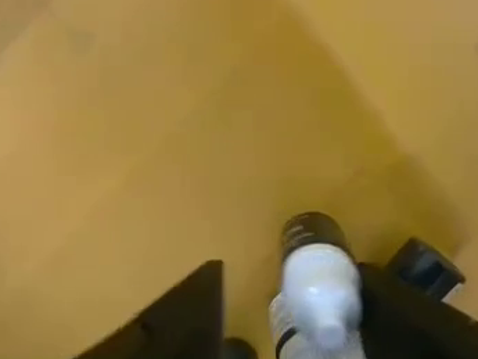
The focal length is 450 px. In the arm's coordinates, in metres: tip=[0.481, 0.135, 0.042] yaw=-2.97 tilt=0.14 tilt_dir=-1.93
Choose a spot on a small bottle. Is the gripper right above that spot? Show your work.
Small bottle: pixel (319, 272)
Going straight down, the gripper lands at: (298, 285)
Offset right in the image ≈ 0.002 m
Offset up in the image ≈ 0.008 m
Image right, in the arm's axes = (cos(yaw), sin(yaw)) = (cos(-2.97), sin(-2.97)) = (-0.985, -0.171)
Image up, in the arm's axes = (-sin(yaw), cos(yaw)) = (0.171, -0.985)
Move = offset right × image right + offset up × image up = 0.002 × (-0.985, -0.171) + 0.008 × (0.171, -0.985) = (-0.001, -0.008) m
New position = tip + move = (0.481, 0.135) + (-0.001, -0.008) = (0.480, 0.127) m
Length of the move = √((-0.001)² + (-0.008)²) = 0.008 m
Lined up (within 0.02 m)? 0.008 < 0.02, so yes
